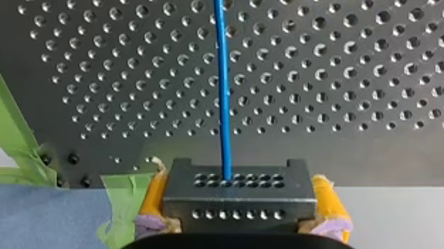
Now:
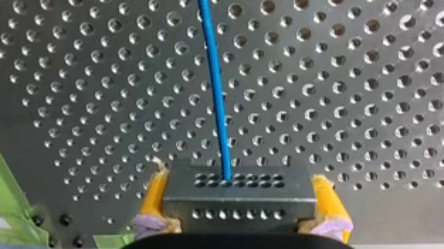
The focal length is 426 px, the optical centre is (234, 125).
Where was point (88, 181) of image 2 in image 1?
[96, 119]
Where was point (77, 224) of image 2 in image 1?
[84, 163]
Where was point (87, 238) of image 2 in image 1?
[94, 178]
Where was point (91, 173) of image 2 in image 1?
[99, 110]
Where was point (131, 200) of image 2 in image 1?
[138, 140]
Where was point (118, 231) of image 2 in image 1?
[125, 171]
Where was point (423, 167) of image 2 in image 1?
[429, 107]
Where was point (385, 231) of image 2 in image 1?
[388, 173]
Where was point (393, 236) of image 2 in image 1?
[396, 179]
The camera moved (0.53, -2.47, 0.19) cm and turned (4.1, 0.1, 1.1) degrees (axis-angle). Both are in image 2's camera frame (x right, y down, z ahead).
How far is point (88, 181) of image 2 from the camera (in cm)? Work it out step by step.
Match in image 1: (96, 119)
Lens distortion: small
Without the rotation = (96, 119) rotated by (-4.1, -0.1, -1.1) degrees = (95, 152)
Parallax in y = 152 - 181 = -29 px
Pixels from centre = 152 - 125 = 27 px
Depth = (focal length * move down - pixels from centre * move ahead) / parallax = (426 * (-2.47) - 27 * 0.19) / (-29) = (-1052.22 - 5.13) / (-29) = -1057.35 / (-29) = 36.5 cm
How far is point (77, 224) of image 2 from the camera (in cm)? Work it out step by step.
Match in image 1: (84, 163)
Lens distortion: small
Without the rotation = (84, 163) rotated by (-4.1, -0.1, -1.1) degrees = (83, 197)
Parallax in y = 197 - 224 = -27 px
Pixels from centre = 197 - 125 = 72 px
Depth = (focal length * move down - pixels from centre * move ahead) / parallax = (426 * (-2.47) - 72 * 0.19) / (-27) = (-1052.22 - 13.68) / (-27) = -1065.9 / (-27) = 39.5 cm
